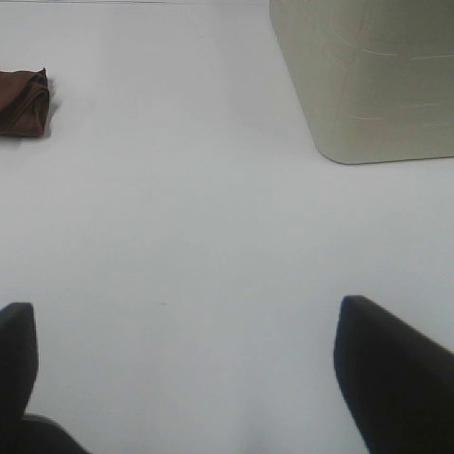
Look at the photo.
[request] Give the along-axis distance from the fingertip plane to the beige bin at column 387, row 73. In cm, please.
[reply] 28.3 cm
[request] Do I correct left or right to get aligned with the beige bin?
[reply] right
[request] in the cam frame, jaws up or down toward the beige bin
[reply] up
